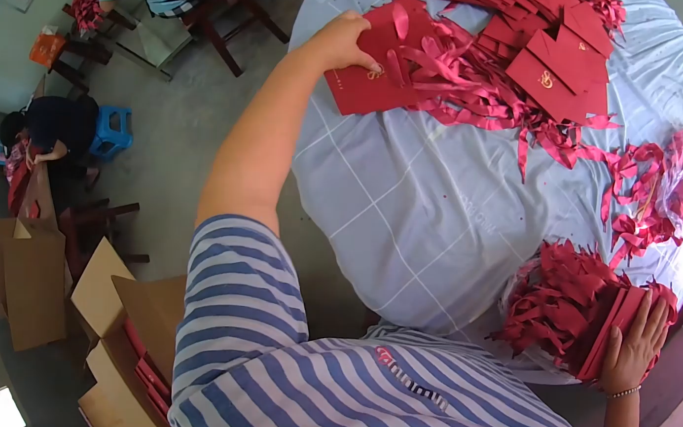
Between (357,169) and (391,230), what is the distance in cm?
12.3

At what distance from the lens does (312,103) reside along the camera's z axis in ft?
1.790

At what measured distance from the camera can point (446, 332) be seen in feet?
1.595

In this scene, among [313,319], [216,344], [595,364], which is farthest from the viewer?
[313,319]

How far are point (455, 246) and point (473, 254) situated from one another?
3.7 centimetres

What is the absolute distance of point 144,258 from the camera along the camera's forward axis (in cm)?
172.4

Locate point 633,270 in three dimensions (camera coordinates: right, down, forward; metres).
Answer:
(0.641, 0.116, 0.427)

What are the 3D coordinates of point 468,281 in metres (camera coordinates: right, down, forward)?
(0.220, 0.119, 0.487)

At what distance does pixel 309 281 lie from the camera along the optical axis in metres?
1.685

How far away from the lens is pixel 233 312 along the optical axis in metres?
0.183

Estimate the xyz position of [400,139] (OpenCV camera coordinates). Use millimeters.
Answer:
(101, -130, 515)

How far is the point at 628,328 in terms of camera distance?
0.840 ft

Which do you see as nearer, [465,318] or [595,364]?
[595,364]

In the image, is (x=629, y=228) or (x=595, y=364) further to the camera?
(x=629, y=228)

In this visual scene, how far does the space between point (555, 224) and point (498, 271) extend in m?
0.146

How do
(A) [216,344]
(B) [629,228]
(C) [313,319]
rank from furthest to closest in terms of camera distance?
1. (C) [313,319]
2. (B) [629,228]
3. (A) [216,344]

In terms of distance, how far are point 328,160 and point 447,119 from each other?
22.8 centimetres

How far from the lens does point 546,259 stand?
41.7 centimetres

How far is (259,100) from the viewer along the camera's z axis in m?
0.322

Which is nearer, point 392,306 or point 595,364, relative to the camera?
point 595,364

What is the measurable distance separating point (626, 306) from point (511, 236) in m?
0.252

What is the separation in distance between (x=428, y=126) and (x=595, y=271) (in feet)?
1.210

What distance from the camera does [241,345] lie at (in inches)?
6.52
